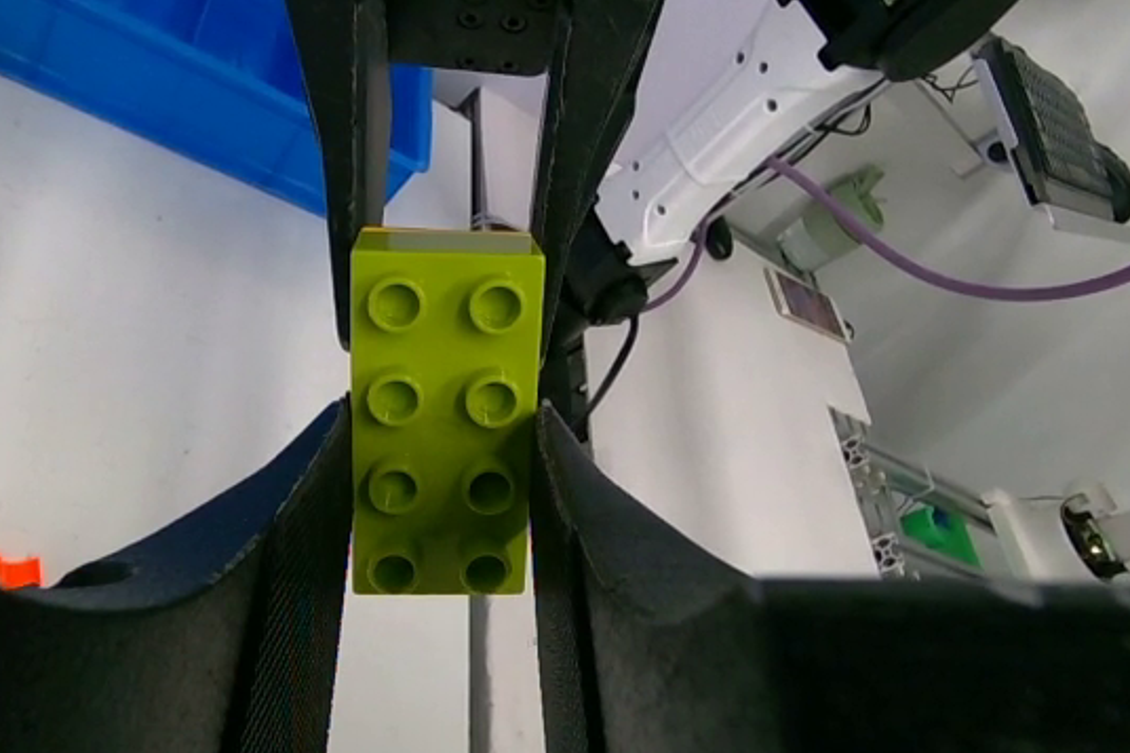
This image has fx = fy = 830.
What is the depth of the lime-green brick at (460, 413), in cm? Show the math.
Actual size ≈ 3.0 cm
Opposite edges: (353, 411), (532, 415)
Size in pixels = √((532 − 353)² + (415 − 411)²) = 179 px
Distance from the camera = focal length × actual size ÷ size in pixels = 830 × 3.0 ÷ 179 = 13.9 cm
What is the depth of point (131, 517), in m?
0.425
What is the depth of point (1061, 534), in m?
0.967
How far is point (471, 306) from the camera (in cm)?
13.3
